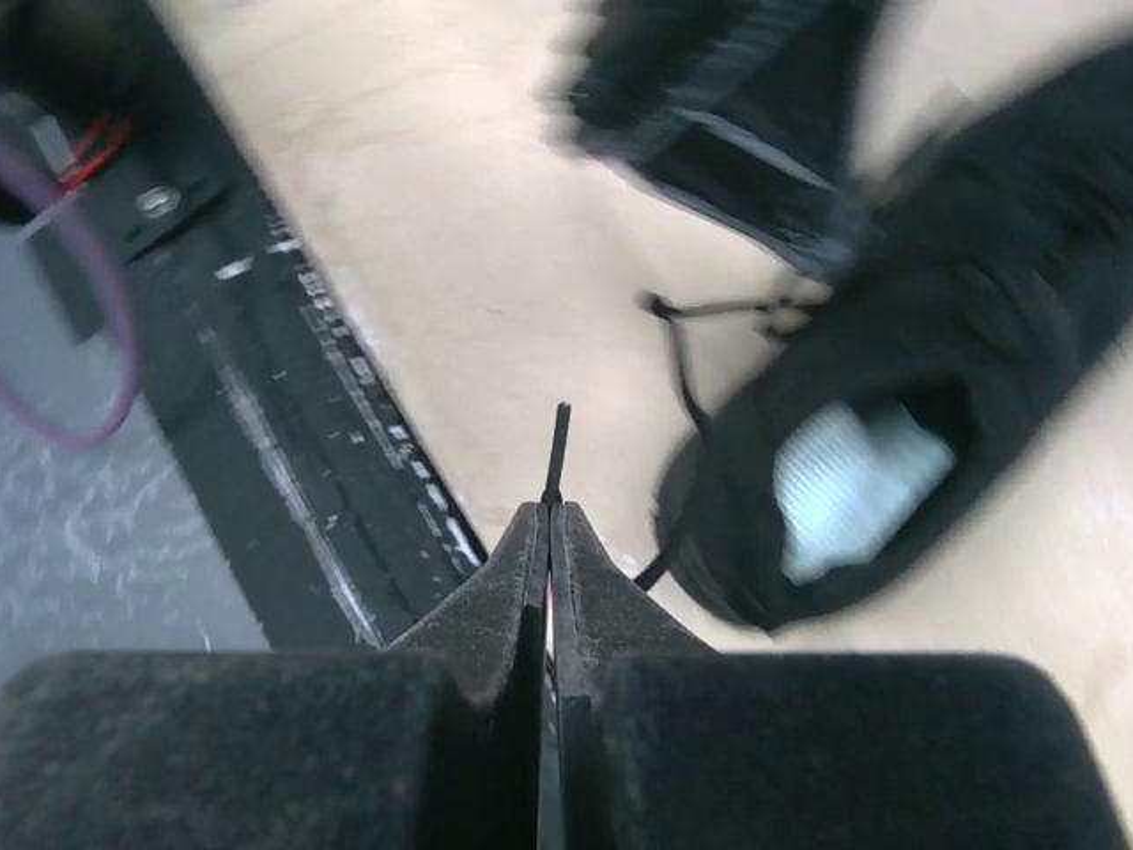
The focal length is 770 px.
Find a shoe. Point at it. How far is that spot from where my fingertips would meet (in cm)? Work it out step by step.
Where the fingertips would meet: at (549, 516), depth ≈ 15.0 cm
Shoe: at (1057, 204), depth ≈ 24.3 cm
Forward = object depth − fingertip depth = 24.3 − 15.0 = 9.3 cm
Right of the fingertips ≈ 16.1 cm
Down from the fingertips ≈ -9.0 cm
Straight-line distance = √(forward² + right² + down²) = √(9.3² + 16.1² + (-9.0)²) = 20.7 cm
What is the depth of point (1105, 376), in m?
0.306
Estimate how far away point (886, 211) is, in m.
0.277
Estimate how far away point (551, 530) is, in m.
0.125
